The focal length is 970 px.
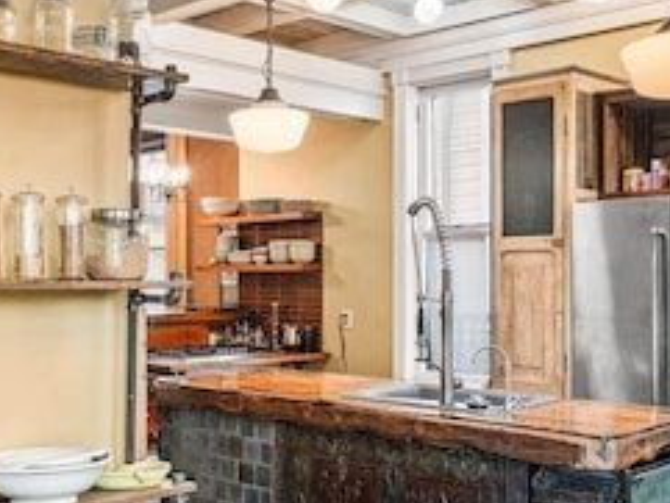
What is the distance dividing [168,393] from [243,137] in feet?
5.25

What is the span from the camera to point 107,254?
250 cm

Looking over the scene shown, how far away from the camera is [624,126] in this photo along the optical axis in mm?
5366

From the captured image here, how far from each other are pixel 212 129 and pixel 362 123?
43.5 inches

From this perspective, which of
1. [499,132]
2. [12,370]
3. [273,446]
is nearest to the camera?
[12,370]

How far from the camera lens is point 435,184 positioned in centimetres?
654

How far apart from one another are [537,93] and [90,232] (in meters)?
3.21

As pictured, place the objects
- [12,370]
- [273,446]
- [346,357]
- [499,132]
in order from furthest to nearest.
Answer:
[346,357] → [499,132] → [273,446] → [12,370]

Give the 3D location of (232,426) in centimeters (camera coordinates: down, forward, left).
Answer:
(70, 387, 42)

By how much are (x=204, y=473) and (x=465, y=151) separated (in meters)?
3.20

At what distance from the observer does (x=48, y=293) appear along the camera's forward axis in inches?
98.8

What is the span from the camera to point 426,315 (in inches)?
257

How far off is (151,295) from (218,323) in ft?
17.6

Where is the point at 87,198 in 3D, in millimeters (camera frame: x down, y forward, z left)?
(-147, 2604, 679)

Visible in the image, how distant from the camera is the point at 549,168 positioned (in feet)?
16.9

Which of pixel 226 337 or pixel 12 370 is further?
pixel 226 337

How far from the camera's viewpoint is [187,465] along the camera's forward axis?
13.2 feet

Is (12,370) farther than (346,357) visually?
No

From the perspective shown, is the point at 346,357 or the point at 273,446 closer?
the point at 273,446

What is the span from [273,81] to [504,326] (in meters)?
1.91

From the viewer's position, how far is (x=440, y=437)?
3259 millimetres

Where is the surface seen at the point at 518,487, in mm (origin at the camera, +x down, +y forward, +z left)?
(746, 3184, -558)

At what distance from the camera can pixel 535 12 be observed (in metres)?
5.80
